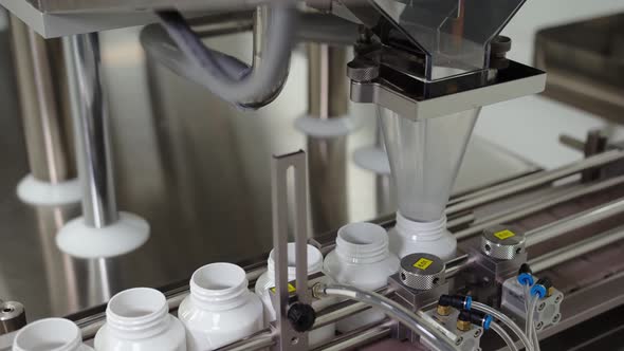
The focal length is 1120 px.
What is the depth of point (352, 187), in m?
1.008
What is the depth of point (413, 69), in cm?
66.5
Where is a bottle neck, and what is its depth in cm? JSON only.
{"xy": [138, 314], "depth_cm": 64.8}
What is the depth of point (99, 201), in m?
0.880
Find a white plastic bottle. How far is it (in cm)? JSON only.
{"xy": [361, 265], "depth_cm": 70.4}
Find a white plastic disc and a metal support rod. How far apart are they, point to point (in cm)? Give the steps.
White plastic disc: pixel (103, 237), depth: about 88.8 cm
Metal support rod: pixel (93, 134), depth: about 85.4 cm
Difference across the image: about 8.0 cm
Depth difference = 88.8 - 85.4 = 3.4 cm
Total distance = sqrt(difference across the image^2 + depth difference^2) = sqrt(8.0^2 + 3.4^2) = 8.7 cm
